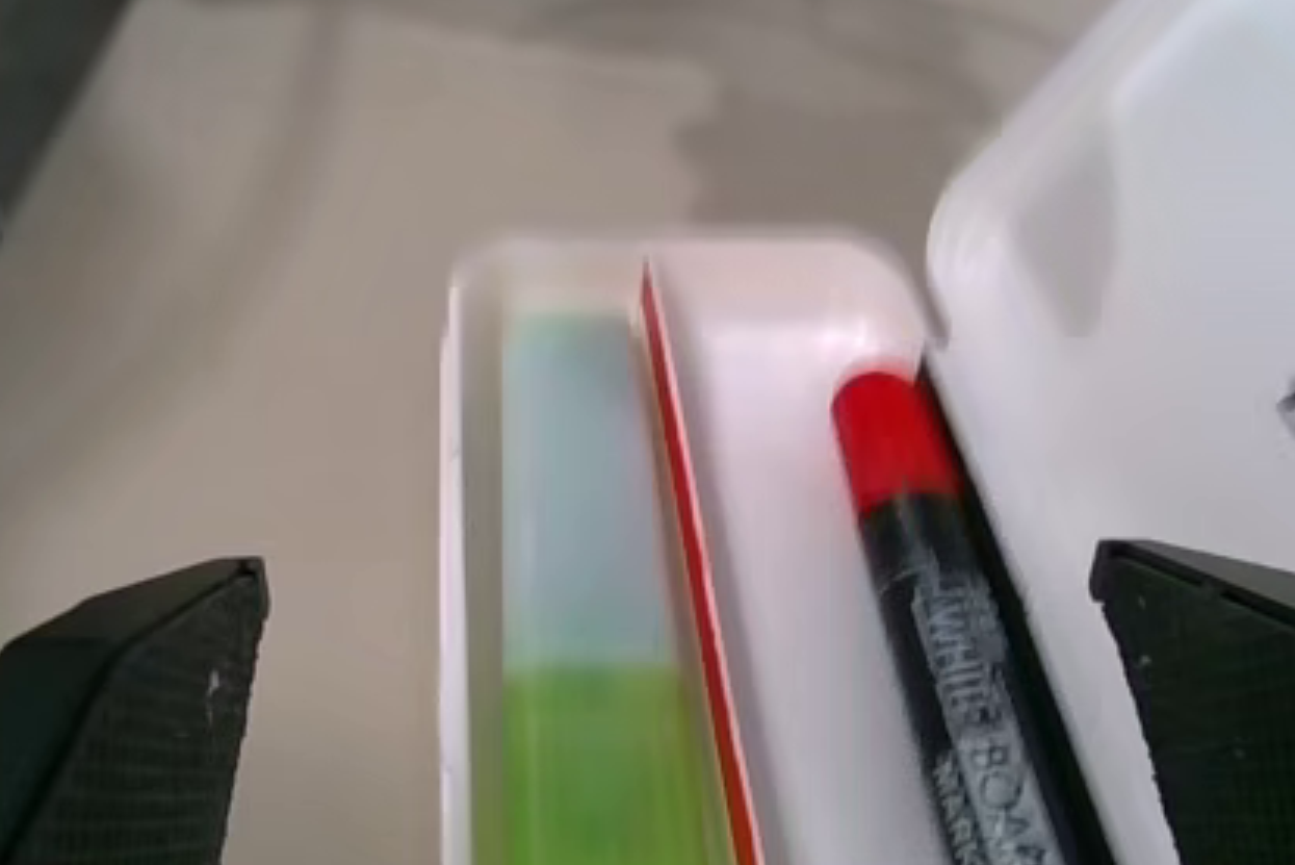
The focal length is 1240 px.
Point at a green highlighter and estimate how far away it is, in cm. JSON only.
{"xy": [606, 807], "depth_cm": 16.4}
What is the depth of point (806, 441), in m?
0.236
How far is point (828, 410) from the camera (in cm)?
24.0
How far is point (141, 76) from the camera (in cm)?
30.2
